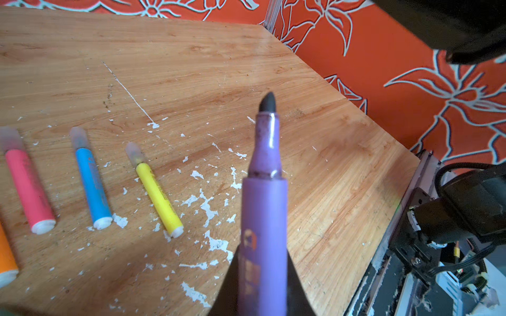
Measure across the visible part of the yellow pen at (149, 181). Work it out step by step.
Actual size ≈ 13.6 cm
Edges: (128, 143), (179, 235)
Size in the image = √((179 − 128)² + (235 − 143)²) = 105 px
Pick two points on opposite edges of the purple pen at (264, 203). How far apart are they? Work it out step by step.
Actual size ≈ 1.3 cm
Edges: (242, 203), (287, 204)
Size in the image = √((287 − 242)² + (204 − 203)²) = 45 px
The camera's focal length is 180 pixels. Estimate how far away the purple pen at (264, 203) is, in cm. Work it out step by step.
Depth = focal length × actual size ÷ size in the image = 180 × 1.3 ÷ 45 = 5.2 cm
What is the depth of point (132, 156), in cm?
23.1
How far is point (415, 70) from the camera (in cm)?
49.8
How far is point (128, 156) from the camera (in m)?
0.235
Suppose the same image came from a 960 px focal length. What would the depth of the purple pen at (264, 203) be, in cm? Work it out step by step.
Depth = focal length × actual size ÷ size in the image = 960 × 1.3 ÷ 45 = 27.7 cm
